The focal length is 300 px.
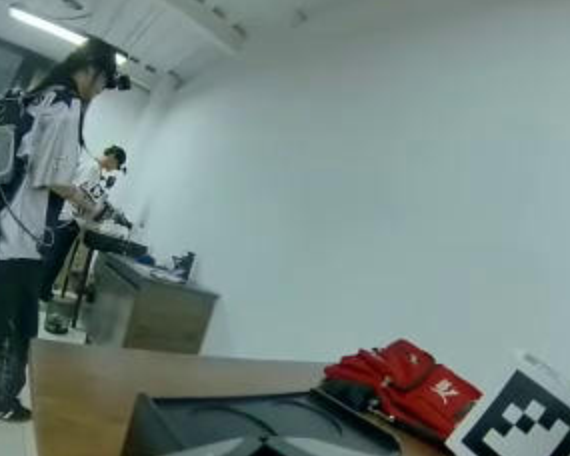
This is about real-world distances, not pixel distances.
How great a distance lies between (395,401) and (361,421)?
321mm

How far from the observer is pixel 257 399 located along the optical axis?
279 mm

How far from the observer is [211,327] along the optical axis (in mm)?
1571

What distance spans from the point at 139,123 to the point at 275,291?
2972mm

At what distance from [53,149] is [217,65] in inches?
91.30

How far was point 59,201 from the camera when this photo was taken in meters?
0.952

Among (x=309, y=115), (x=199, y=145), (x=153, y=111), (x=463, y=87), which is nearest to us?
(x=463, y=87)

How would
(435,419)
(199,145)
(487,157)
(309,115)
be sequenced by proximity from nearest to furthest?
(435,419) < (487,157) < (309,115) < (199,145)

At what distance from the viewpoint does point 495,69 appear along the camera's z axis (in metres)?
1.100

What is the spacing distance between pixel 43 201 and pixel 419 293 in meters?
1.364

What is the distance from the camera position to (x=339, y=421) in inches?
11.81

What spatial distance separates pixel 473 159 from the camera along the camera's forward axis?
1.054 metres

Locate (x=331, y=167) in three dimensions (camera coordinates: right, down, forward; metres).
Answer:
(0.217, -0.290, 1.454)

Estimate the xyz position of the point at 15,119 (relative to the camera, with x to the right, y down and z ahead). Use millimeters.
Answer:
(-922, -439, 833)

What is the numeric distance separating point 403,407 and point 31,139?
1.339m

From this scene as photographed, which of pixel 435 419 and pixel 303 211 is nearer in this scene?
pixel 435 419

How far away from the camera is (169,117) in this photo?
313.3cm

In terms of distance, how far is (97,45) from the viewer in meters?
1.036

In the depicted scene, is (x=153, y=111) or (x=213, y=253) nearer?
(x=213, y=253)

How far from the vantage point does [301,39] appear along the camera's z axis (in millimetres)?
2033

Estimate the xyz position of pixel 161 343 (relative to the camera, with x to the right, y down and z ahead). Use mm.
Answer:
(-635, 574, 1376)

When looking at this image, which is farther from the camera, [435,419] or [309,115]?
[309,115]

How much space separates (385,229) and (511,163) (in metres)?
0.517
